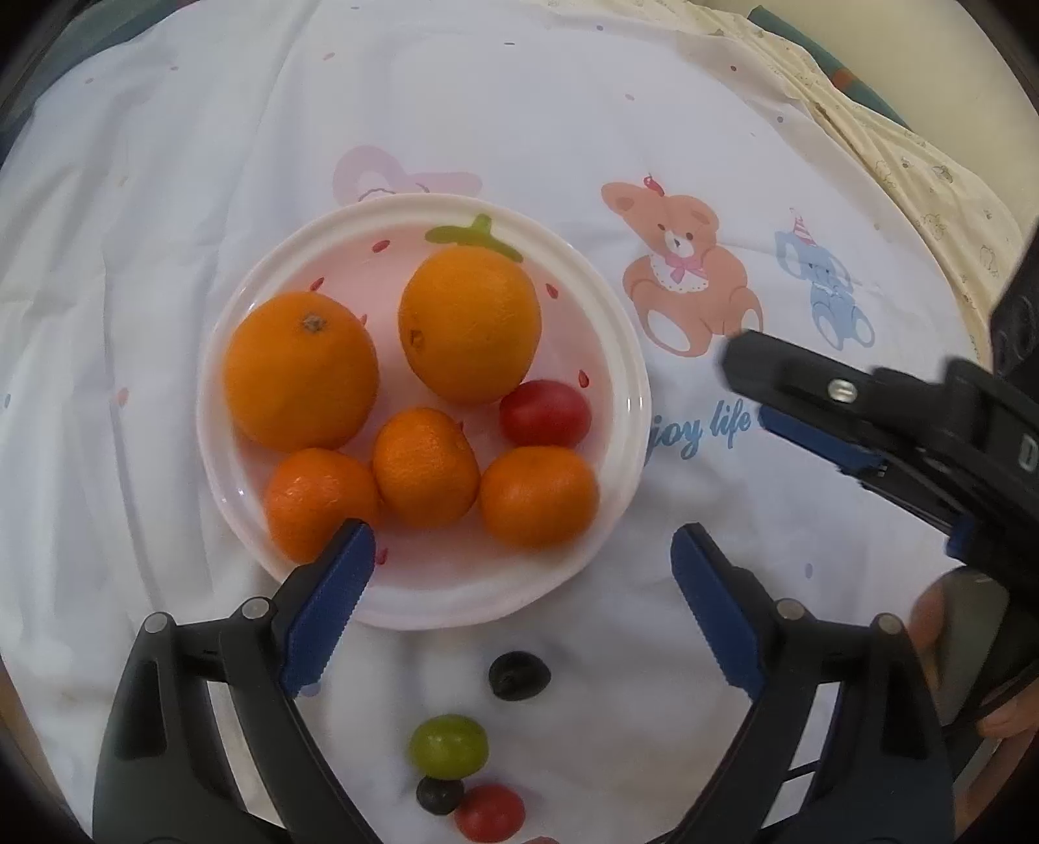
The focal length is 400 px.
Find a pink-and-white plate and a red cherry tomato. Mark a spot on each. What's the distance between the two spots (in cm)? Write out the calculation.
Pink-and-white plate: at (623, 363), depth ~ 18.2 cm
Red cherry tomato: at (545, 412), depth ~ 16.0 cm
Difference across the image ~ 4.4 cm
Depth difference = 18.2 - 16.0 = 2.2 cm
Total distance = sqrt(difference across the image**2 + depth difference**2) = sqrt(4.4**2 + 2.2**2) = 4.9 cm
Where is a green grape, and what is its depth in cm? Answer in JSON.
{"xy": [448, 747], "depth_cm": 11.5}
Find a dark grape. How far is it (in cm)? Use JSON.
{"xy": [519, 674], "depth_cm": 13.5}
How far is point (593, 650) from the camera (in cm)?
15.2
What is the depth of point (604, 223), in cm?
21.5
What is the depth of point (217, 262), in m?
0.15
